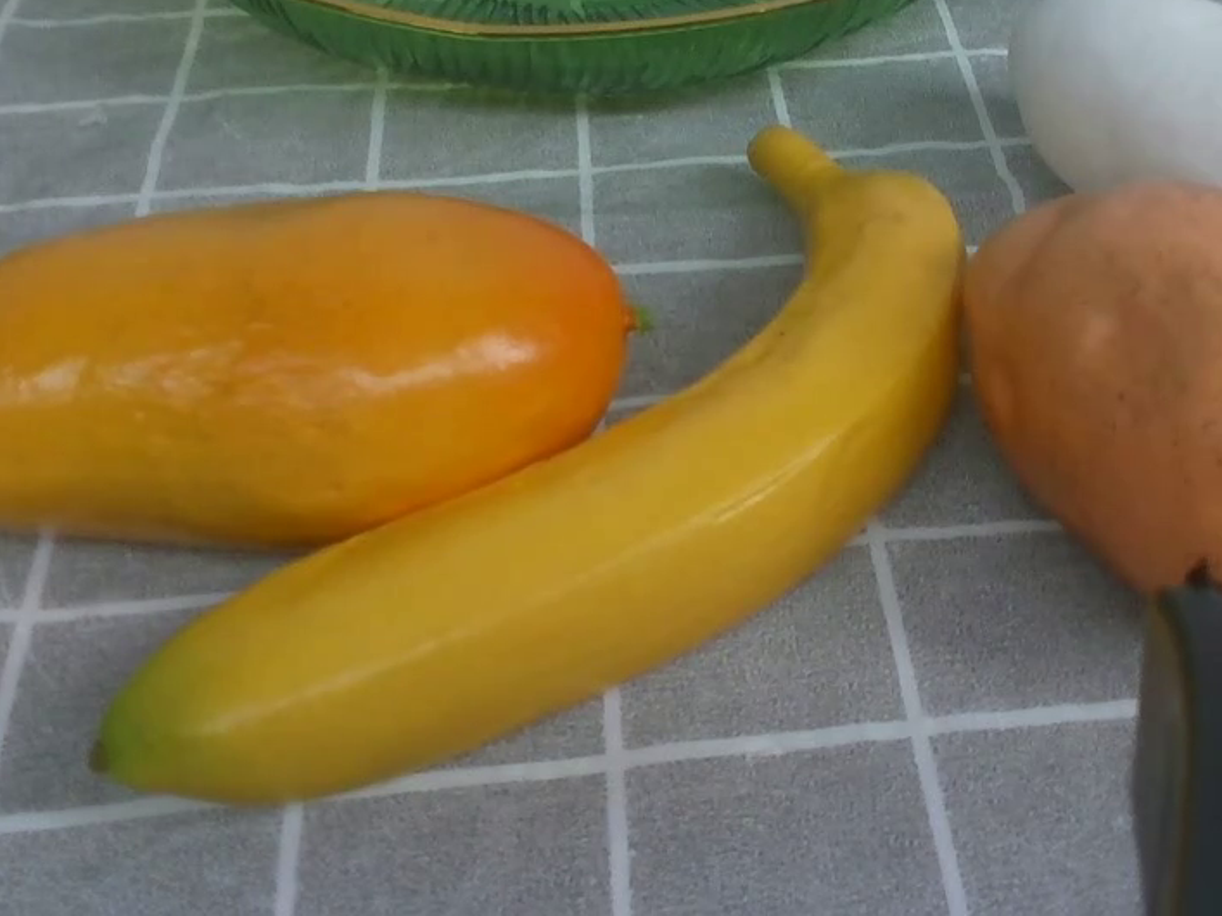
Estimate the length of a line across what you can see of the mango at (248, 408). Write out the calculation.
True size ≈ 5.7 cm
Opposite edges: (234, 205), (259, 545)
Size in pixels = √((259 − 234)² + (545 − 205)²) = 341 px
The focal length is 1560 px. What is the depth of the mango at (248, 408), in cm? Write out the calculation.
Distance from the camera = focal length × true size ÷ size in pixels = 1560 × 5.7 ÷ 341 = 26.1 cm
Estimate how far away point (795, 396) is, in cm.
25.6
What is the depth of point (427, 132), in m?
0.37
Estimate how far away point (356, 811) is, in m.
0.24
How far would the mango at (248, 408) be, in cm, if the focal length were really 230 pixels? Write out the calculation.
Distance from the camera = focal length × true size ÷ size in pixels = 230 × 5.7 ÷ 341 = 3.8 cm
